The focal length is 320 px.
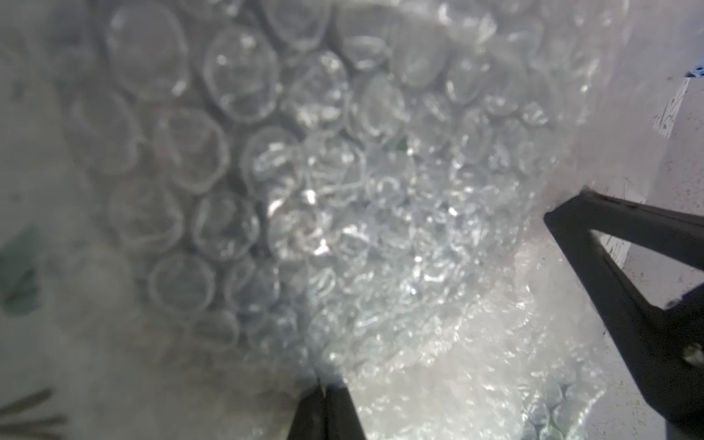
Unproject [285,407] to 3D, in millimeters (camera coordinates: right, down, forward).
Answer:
(-17, 44, 80)

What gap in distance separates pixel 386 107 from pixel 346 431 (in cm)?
6.3

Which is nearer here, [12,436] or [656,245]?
[12,436]

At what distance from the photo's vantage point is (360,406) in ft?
0.315

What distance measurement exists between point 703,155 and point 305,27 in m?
0.675

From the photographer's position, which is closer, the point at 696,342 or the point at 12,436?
the point at 12,436

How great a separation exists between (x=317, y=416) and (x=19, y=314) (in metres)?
0.061

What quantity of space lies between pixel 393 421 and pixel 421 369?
0.72 inches

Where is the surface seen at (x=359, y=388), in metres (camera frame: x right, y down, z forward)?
(0.002, 0.047, 0.097)

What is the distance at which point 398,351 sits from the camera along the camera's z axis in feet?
0.338

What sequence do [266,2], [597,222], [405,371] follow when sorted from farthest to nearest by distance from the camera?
[597,222], [405,371], [266,2]

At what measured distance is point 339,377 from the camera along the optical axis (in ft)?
0.295

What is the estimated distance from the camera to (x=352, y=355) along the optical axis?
90mm

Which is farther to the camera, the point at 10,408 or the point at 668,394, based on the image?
the point at 668,394

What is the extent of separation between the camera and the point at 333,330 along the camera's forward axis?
83mm

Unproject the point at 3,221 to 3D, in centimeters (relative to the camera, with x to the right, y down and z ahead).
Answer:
(-5.3, 0.0, 4.5)

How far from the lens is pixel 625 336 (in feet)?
0.429

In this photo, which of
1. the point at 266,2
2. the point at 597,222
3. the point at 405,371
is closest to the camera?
the point at 266,2

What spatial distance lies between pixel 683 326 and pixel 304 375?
0.453 feet

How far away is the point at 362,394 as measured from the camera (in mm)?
97

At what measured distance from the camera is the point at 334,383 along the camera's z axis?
0.087m

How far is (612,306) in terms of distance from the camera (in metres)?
0.132
